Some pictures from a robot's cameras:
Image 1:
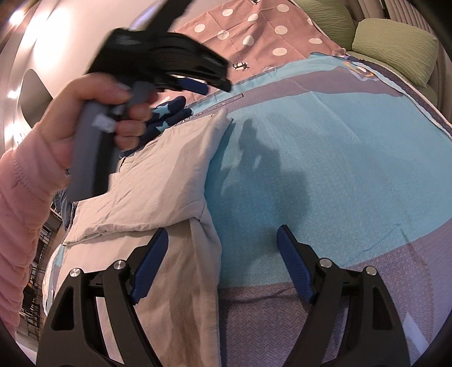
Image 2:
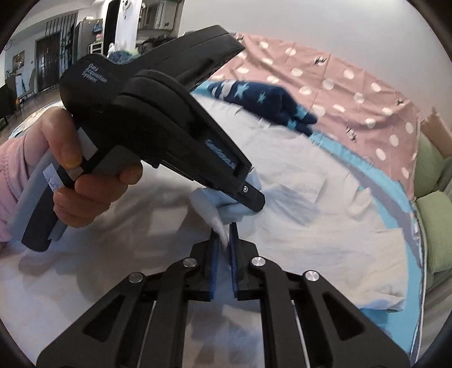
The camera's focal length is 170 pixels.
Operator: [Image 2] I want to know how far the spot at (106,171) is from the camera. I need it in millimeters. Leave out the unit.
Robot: 88
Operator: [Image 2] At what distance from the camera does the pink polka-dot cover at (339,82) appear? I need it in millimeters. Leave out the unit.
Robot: 720
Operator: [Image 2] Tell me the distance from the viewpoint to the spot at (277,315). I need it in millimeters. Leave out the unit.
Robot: 47
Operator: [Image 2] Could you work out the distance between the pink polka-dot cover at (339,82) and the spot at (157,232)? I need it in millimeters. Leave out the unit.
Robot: 1134
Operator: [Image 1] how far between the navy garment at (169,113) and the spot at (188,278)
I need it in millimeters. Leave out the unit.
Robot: 433
